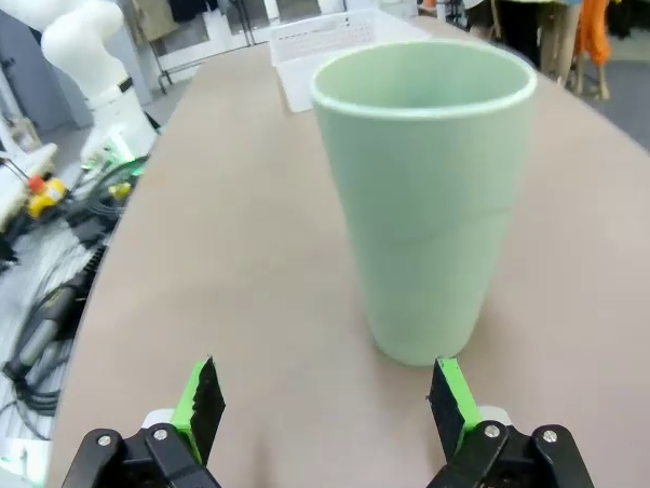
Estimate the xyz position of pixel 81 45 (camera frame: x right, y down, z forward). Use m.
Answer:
(-0.466, -0.384, 0.584)

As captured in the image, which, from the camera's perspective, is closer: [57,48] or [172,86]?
[57,48]

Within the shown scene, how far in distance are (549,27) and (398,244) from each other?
87.61 inches

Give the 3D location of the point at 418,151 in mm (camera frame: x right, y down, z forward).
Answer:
(28, -28, 115)

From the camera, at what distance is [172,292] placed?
0.981 ft

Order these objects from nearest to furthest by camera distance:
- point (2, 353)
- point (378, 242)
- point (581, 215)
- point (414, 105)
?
point (378, 242) < point (414, 105) < point (581, 215) < point (2, 353)

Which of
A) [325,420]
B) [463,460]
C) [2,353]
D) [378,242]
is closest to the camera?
[463,460]

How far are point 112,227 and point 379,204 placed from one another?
25.36 inches

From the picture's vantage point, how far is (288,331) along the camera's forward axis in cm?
25.3

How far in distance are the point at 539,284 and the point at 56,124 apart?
4897 mm

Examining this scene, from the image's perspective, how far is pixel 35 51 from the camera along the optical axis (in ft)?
9.92

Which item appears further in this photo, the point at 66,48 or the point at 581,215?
the point at 66,48

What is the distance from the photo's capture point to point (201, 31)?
3.35 metres

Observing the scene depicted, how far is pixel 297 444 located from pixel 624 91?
3.23m

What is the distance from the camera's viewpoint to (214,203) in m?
0.38

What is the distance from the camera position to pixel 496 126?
10.9 centimetres

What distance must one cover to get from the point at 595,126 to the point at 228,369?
0.46 m

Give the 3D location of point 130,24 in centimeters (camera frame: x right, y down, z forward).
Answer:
(-176.9, -201.5, 288.4)

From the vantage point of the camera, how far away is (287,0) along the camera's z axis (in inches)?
128.54

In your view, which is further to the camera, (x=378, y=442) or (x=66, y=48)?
(x=66, y=48)

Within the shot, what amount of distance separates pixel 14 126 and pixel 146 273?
3211mm

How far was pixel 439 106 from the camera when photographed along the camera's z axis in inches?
6.89

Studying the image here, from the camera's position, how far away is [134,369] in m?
0.25
